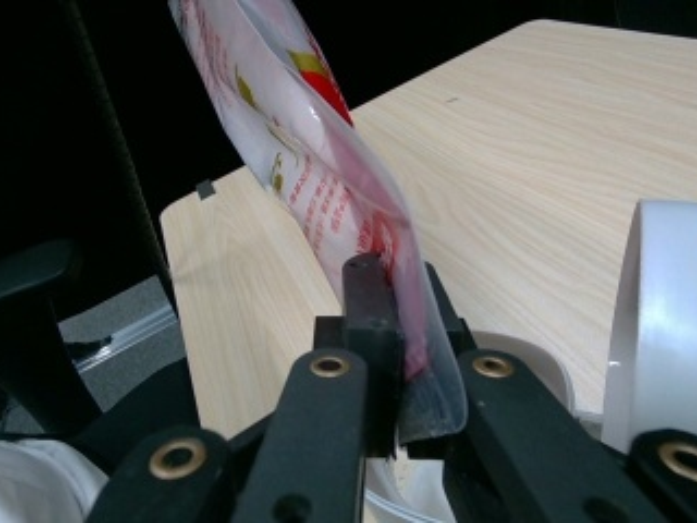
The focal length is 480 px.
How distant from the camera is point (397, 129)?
1.832 ft

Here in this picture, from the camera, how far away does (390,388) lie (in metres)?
0.081

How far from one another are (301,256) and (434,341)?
36.5cm

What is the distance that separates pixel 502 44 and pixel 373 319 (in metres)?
0.670

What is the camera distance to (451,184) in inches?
17.42

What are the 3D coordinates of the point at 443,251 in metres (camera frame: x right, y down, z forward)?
(0.075, -0.008, 0.378)

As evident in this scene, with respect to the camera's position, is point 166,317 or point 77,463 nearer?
point 77,463

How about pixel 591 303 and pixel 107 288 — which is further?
pixel 107 288

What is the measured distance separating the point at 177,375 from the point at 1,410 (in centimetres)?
120.7

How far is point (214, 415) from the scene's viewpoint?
33.0cm

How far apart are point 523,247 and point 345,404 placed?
320 millimetres

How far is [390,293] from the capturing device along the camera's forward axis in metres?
0.090

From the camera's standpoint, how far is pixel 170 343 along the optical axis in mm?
1346

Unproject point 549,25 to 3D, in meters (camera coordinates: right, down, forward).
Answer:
(0.273, -0.321, 0.640)

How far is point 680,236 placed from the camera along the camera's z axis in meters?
0.092

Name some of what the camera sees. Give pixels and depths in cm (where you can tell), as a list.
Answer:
- bag (319, 164)
- lid (665, 317): 8.2 cm

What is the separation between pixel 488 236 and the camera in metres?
0.374

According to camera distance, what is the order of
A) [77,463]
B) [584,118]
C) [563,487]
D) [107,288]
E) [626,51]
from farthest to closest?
[107,288]
[626,51]
[584,118]
[77,463]
[563,487]
